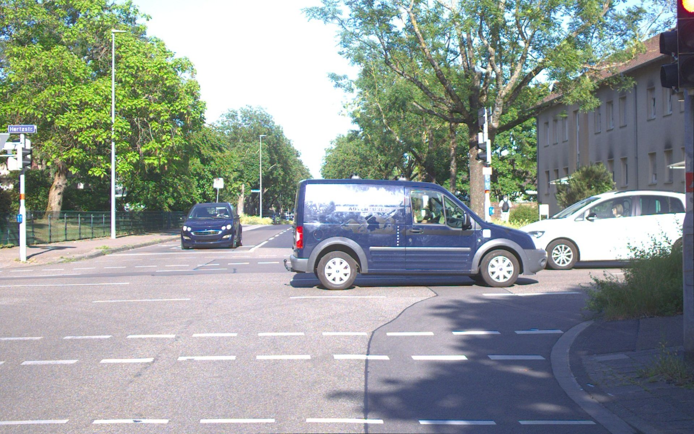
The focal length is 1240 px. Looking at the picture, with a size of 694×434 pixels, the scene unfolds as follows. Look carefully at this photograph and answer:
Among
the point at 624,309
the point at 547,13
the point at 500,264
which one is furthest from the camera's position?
the point at 547,13

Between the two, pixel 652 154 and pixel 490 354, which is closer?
pixel 490 354

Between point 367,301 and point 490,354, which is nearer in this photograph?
point 490,354

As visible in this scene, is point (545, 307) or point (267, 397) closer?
point (267, 397)

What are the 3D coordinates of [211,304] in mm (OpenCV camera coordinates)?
(-1890, 1295, 17634)

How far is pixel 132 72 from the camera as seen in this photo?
52261 mm

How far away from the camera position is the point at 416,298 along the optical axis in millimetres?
18525

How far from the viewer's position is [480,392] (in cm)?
965

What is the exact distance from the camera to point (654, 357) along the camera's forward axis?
11130 millimetres

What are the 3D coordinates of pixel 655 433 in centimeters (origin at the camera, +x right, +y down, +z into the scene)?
(200, 141, 798)

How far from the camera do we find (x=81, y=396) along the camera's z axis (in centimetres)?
942

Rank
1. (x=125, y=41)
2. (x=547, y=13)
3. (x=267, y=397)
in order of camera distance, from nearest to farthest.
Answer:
(x=267, y=397) → (x=547, y=13) → (x=125, y=41)

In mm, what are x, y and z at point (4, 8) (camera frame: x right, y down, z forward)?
(-14516, -8645, 52812)

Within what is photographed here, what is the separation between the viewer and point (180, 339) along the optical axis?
13179 millimetres

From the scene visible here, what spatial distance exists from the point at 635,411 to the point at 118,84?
45845 millimetres

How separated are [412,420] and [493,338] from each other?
4673mm

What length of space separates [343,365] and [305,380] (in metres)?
0.94

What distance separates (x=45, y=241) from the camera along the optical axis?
128 ft

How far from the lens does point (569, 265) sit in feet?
80.8

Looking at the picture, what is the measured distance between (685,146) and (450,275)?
3243cm

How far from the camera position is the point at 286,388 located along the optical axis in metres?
9.85

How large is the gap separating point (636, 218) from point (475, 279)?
560 centimetres

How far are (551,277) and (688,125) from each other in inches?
1157
